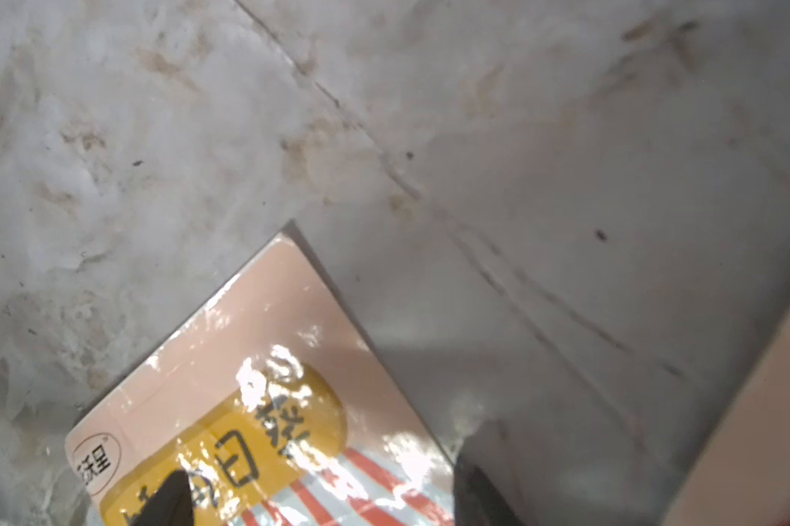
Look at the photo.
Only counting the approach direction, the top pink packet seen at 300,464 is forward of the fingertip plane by 16 millimeters.
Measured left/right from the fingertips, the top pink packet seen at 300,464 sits 6 millimeters to the left.
